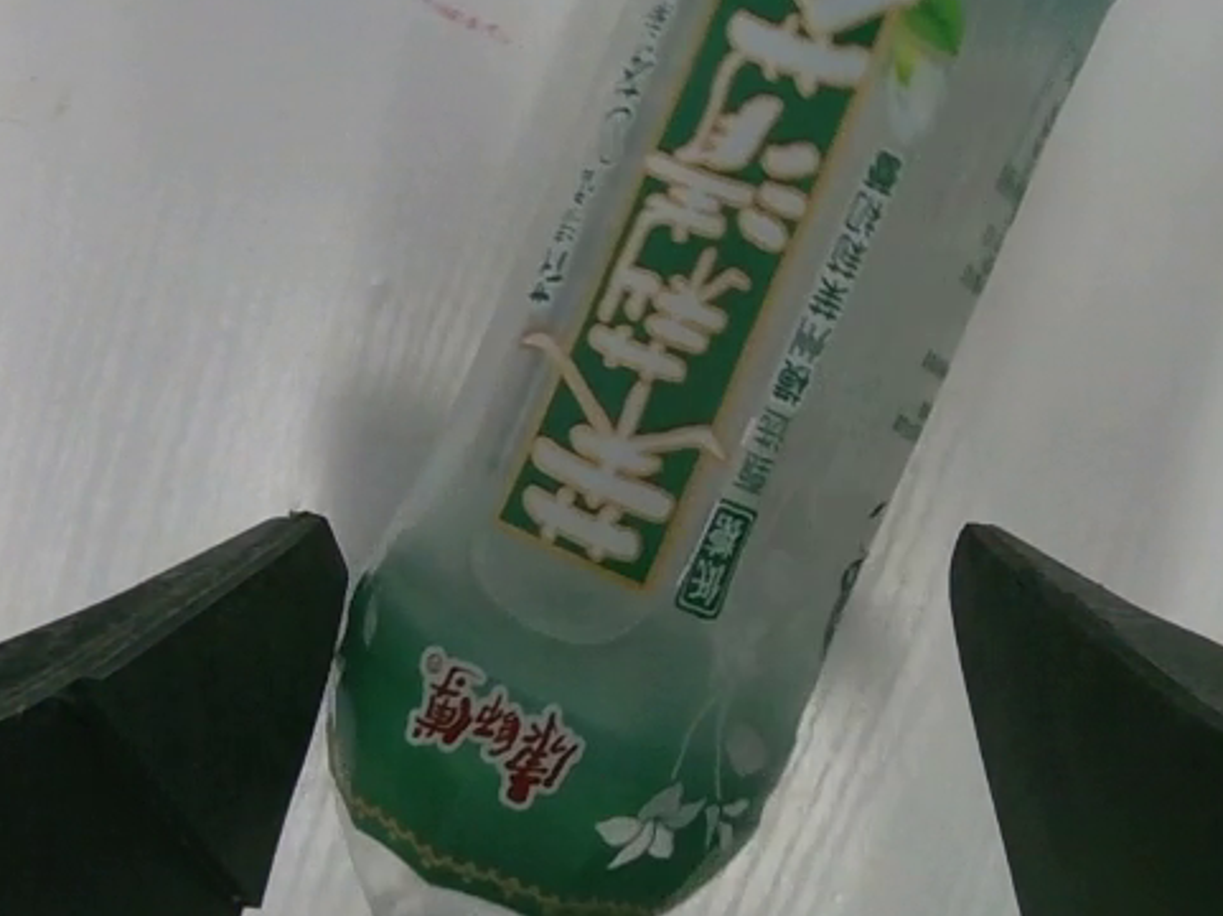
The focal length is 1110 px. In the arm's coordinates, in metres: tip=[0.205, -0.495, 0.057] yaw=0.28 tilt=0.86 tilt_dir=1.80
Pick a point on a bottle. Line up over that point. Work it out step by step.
Bottle: pixel (603, 583)
Going straight down, the gripper lands at: (640, 542)
Gap right in the image ≈ -0.005 m
Gap up in the image ≈ -0.002 m
Image right, in the arm's axes = (cos(yaw), sin(yaw)) = (cos(0.28), sin(0.28)) = (0.961, 0.276)
Image up, in the arm's axes = (-sin(yaw), cos(yaw)) = (-0.276, 0.961)
Move = gap right × image right + gap up × image up = -0.005 × (0.961, 0.276) + (-0.002) × (-0.276, 0.961) = (-0.004, -0.003) m
New position = tip + move = (0.205, -0.495) + (-0.004, -0.003) = (0.201, -0.498) m
Distance to move = √((-0.004)² + (-0.003)²) = 0.005 m
Lined up before the move (within 0.02 m)? 0.005 < 0.02, so yes
